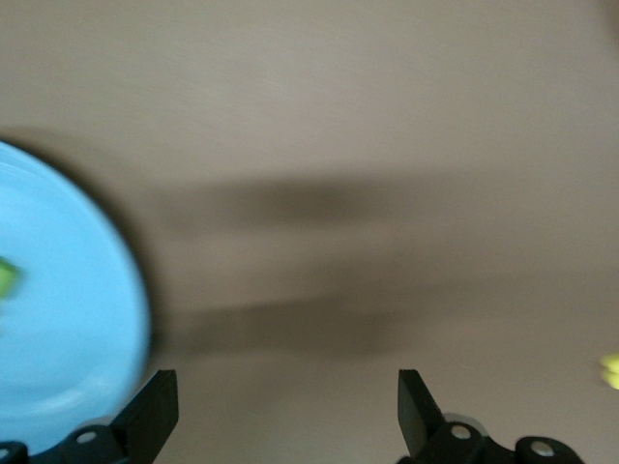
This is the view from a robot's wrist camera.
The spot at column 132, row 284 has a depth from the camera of 20.5 cm.
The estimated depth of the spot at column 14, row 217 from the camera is 20.6 cm.
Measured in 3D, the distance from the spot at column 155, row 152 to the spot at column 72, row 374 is 14.7 cm.
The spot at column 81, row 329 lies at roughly 22.2 cm from the camera.
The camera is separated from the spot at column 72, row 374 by 22.8 cm.
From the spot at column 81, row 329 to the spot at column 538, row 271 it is 28.6 cm.
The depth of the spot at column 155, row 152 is 20.8 cm.
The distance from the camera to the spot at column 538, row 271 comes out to 24.0 cm.
